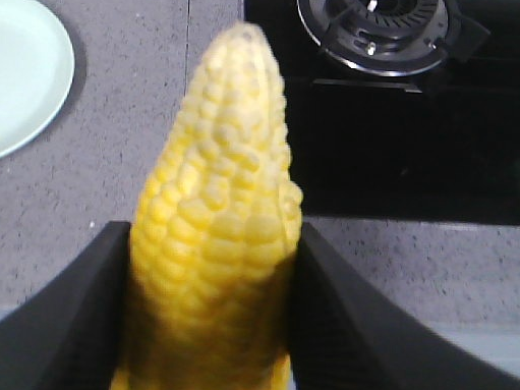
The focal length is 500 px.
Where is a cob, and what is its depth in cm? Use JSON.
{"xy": [214, 236], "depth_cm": 9.4}
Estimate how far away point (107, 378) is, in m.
0.096
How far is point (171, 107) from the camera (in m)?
0.475
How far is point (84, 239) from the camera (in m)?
0.408
